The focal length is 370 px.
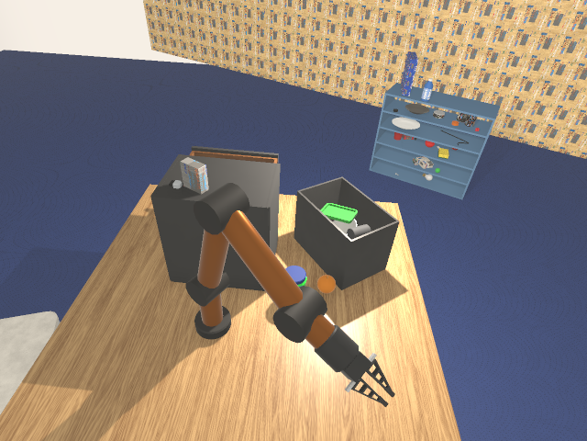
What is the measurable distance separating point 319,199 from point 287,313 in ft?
2.33

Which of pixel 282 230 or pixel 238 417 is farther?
pixel 282 230

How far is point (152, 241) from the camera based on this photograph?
1.39 meters

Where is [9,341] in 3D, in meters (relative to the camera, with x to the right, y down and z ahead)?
(-1.016, 0.432, 1.336)

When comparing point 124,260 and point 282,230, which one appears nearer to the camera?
point 124,260

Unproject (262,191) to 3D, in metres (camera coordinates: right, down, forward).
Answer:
(-0.088, -0.083, 1.073)

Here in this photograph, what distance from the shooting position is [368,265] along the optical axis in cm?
125.1

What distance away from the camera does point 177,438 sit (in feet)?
2.87

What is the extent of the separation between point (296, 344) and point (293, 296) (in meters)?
0.39

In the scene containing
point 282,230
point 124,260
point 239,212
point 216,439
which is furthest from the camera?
point 282,230

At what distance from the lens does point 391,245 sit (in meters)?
1.26

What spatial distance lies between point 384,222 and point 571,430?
53.38 inches

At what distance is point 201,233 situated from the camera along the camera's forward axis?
109.5 centimetres

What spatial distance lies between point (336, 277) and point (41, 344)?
1074 millimetres

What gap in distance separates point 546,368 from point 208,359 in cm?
175.7

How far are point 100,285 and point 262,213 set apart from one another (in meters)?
0.62

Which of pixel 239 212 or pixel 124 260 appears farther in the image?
pixel 124 260

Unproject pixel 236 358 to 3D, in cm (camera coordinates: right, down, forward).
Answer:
(-15.9, 38.4, 103.9)

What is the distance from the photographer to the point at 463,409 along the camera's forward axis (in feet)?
5.55

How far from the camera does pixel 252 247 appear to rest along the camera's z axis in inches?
29.74

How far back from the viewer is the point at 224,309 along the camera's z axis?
112.4 centimetres

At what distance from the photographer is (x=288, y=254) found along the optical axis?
1.37 meters

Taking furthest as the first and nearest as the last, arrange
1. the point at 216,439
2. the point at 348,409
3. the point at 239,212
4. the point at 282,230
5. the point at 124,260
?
the point at 282,230, the point at 124,260, the point at 348,409, the point at 216,439, the point at 239,212
